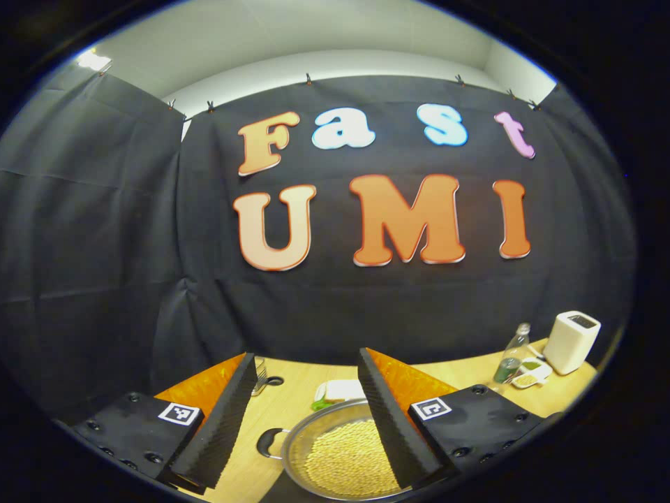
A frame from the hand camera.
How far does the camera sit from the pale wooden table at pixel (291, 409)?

Roughly 0.466 m

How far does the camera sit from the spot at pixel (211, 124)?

Roughly 0.807 m

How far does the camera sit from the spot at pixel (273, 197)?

Roughly 0.764 m

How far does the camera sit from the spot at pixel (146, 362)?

Roughly 0.521 m

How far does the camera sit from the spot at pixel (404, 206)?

Roughly 0.668 m

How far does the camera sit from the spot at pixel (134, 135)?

Roughly 0.540 m

